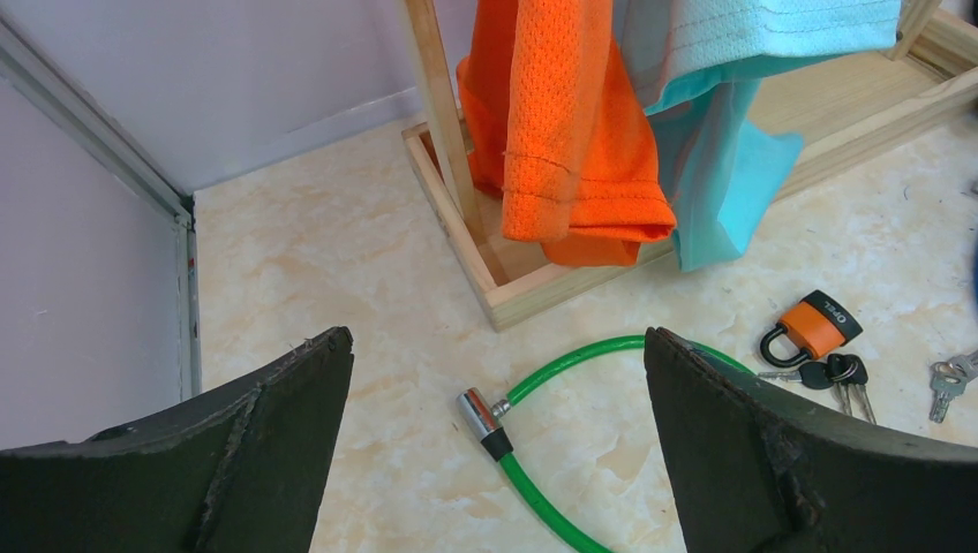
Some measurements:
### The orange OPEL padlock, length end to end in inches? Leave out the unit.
2.8

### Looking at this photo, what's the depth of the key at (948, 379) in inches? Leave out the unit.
14.8

